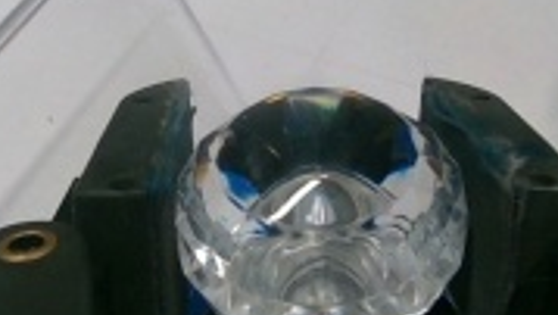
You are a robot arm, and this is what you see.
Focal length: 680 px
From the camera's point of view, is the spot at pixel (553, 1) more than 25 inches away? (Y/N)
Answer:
N
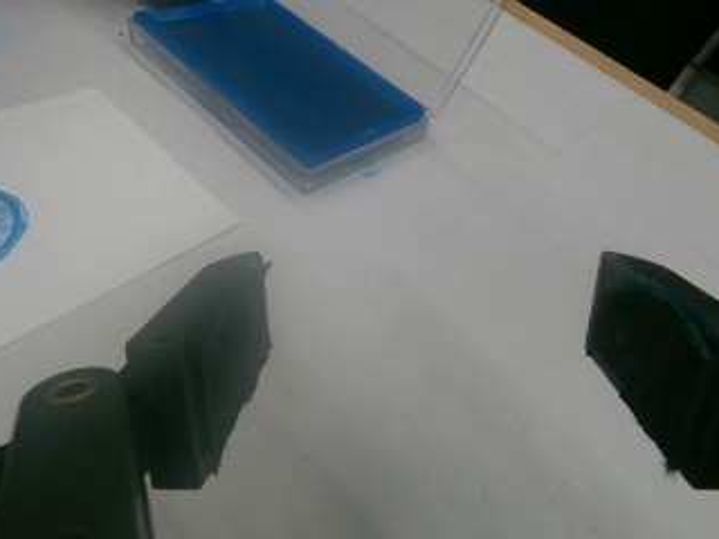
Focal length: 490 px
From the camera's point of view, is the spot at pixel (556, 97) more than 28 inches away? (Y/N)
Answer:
N
